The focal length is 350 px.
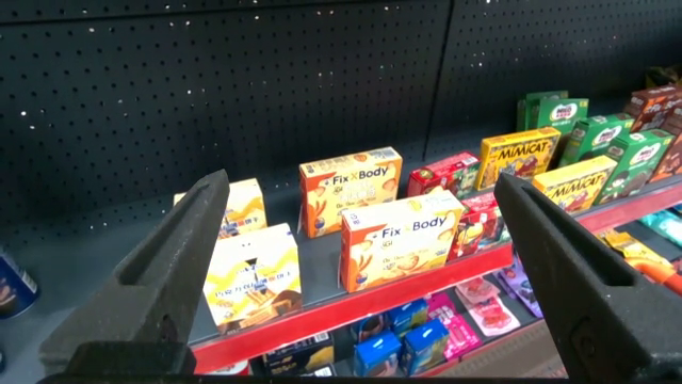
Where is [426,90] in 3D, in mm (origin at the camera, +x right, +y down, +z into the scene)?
(182, -207, 722)

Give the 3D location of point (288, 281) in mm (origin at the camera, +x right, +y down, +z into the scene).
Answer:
(-64, 115, 436)

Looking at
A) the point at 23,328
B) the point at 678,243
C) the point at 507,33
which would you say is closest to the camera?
the point at 23,328

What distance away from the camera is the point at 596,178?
0.64 metres

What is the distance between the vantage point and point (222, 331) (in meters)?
0.45

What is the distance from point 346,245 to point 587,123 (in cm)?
58.3

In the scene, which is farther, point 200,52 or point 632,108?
point 632,108

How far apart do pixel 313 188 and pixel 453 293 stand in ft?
2.61

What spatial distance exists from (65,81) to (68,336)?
22.35 inches

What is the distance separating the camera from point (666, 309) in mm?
69

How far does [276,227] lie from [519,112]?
70.4 cm

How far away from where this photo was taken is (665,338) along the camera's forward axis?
64 mm

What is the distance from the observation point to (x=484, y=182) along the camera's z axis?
0.73m

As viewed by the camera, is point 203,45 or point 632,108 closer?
point 203,45

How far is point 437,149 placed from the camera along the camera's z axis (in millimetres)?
837

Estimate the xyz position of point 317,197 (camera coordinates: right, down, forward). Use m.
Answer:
(-0.036, 0.013, 0.567)

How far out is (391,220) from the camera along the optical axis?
466mm

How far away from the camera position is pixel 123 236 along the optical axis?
2.034 feet

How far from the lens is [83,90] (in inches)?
19.66

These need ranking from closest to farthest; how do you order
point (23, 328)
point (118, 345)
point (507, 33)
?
1. point (118, 345)
2. point (23, 328)
3. point (507, 33)

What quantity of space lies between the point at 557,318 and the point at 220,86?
1.902 ft

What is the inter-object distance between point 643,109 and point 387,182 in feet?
1.93

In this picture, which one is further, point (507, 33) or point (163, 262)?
point (507, 33)
